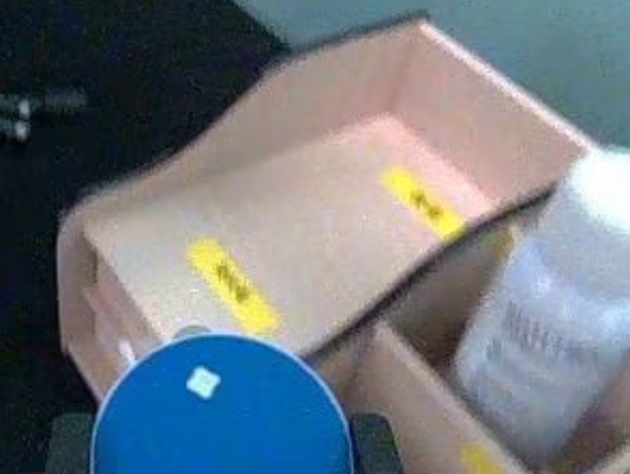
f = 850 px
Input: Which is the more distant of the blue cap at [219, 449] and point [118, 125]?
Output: point [118, 125]
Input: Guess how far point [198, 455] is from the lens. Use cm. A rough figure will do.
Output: about 16 centimetres
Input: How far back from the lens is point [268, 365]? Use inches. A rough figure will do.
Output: about 7 inches
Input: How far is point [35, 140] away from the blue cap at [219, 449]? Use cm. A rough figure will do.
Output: about 38 centimetres
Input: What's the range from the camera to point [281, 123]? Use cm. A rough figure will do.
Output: about 38 centimetres
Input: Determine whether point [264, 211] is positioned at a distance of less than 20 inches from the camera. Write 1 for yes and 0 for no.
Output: 1
